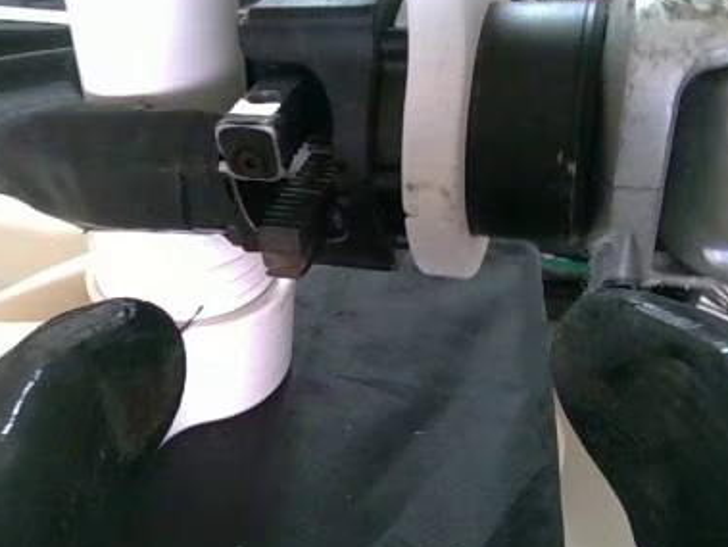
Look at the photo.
### what depth is the spot at [429, 365] at
Measure in inches. Digits only.
9.8

### quick q: the spot at [93, 23] under 14 inches from the cam?
Yes

### Estimate, in the real 3D scene, the distance from the spot at [275, 294] to the spot at [93, 23]. Measure in inches. Digits only.
3.3

### The spot at [289, 185] is less than 4 inches from camera, true?
No

### What's the spatial distance between the spot at [429, 365] and the spot at [306, 469]? Measure in inches. Digits only.
2.2

